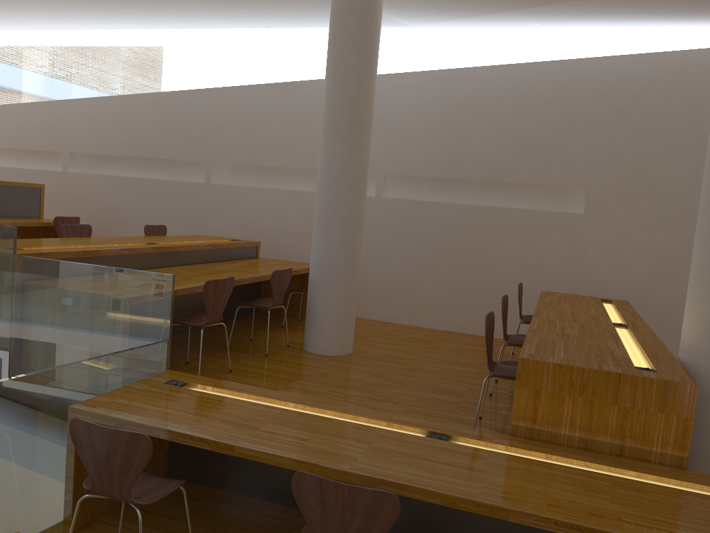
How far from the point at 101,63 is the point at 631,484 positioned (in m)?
7.99

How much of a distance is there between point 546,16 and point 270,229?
12.2 feet

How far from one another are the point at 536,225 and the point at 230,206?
3.58 meters

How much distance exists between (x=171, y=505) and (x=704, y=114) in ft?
18.5

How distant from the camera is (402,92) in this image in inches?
264

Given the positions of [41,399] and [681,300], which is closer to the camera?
[41,399]

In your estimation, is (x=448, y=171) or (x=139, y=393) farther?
(x=448, y=171)

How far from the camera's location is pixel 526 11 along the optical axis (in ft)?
19.0

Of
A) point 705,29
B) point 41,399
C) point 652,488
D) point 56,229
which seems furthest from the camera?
point 56,229

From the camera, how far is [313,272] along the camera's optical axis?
16.9 ft

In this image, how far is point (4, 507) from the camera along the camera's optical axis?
2.63 meters

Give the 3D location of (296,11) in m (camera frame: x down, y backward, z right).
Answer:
(-2.73, -6.58, -0.63)

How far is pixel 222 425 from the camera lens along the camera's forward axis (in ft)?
8.95

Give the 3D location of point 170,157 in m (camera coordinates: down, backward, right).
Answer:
(-1.37, -7.70, -2.30)

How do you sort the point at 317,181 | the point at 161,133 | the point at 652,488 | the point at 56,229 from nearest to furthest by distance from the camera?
the point at 652,488, the point at 317,181, the point at 56,229, the point at 161,133

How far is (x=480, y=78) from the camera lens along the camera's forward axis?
6427 millimetres

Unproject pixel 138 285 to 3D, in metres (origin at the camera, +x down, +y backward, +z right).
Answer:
(0.11, -3.53, -1.24)

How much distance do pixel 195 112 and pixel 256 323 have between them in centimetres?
298

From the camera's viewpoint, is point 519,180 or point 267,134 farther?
point 267,134

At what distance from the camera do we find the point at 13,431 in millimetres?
2627

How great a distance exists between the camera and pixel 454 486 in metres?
2.31

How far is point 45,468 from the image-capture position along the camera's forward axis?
2.80 meters

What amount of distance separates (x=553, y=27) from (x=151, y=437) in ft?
17.8
